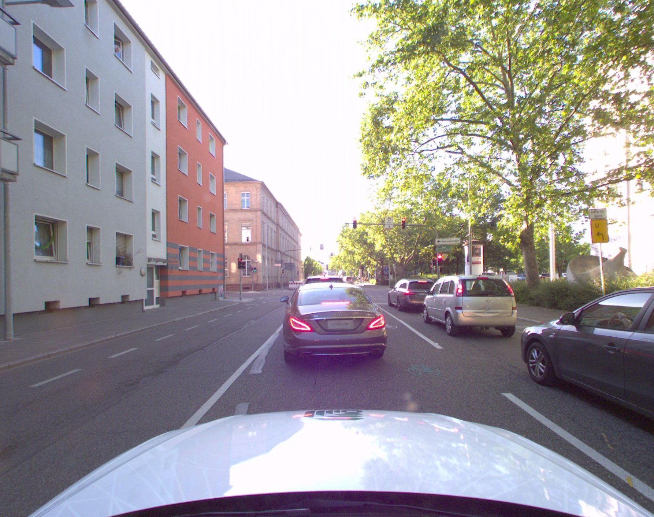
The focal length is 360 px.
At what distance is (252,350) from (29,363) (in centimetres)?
441

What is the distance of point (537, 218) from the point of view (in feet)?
59.1

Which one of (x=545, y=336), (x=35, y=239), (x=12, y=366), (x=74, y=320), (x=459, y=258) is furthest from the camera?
(x=459, y=258)

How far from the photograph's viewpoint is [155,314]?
15773 mm

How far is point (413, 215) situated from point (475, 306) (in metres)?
38.9

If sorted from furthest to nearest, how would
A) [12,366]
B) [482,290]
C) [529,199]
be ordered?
[529,199], [482,290], [12,366]

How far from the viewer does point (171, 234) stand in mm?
18922

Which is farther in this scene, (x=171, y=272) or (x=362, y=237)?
(x=362, y=237)

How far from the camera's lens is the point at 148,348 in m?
8.27

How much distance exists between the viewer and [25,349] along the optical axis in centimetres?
803

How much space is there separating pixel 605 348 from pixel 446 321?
5.73 metres

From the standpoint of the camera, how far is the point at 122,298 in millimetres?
14750

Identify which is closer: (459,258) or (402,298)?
(402,298)

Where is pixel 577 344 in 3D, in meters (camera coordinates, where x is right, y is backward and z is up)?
(3.00, -4.20, -1.02)

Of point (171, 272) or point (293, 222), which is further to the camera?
point (293, 222)

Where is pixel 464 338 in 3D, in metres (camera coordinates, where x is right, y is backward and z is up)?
(3.41, -8.73, -1.96)

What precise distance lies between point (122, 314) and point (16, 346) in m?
6.18

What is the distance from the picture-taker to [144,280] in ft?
52.6

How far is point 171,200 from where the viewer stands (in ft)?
62.5

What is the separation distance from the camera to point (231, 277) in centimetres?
4465

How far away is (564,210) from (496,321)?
53.6 ft

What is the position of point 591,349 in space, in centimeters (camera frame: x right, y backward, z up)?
(300, -397, -101)

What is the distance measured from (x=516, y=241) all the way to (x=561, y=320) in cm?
1679
